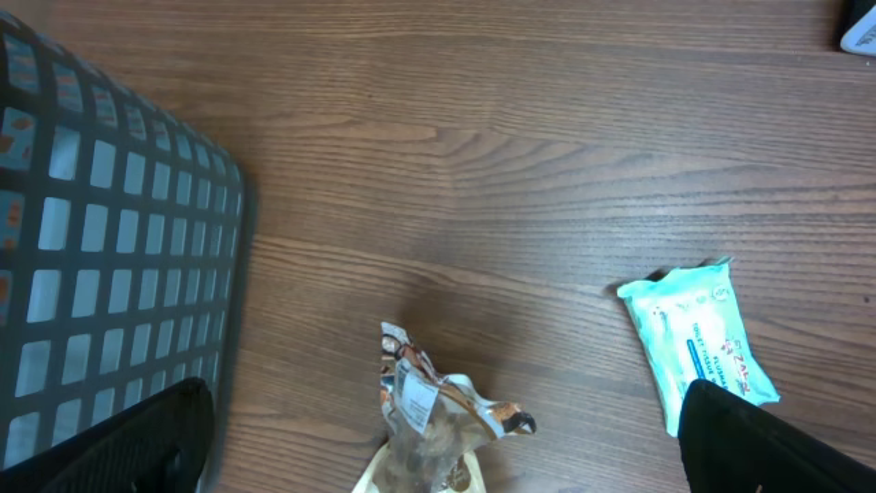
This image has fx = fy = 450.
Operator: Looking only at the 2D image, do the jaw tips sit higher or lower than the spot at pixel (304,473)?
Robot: The jaw tips are higher in the 2D image.
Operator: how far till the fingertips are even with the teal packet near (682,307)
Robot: About 20.2 cm along the axis.
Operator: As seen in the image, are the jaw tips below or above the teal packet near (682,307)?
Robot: In the image, the jaw tips are below the teal packet near (682,307).
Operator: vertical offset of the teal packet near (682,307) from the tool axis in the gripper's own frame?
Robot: Go 11.0 cm down.
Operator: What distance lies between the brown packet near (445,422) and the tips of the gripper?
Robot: About 23.4 cm straight-line.
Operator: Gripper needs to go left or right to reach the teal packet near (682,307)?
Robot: I'd say right.
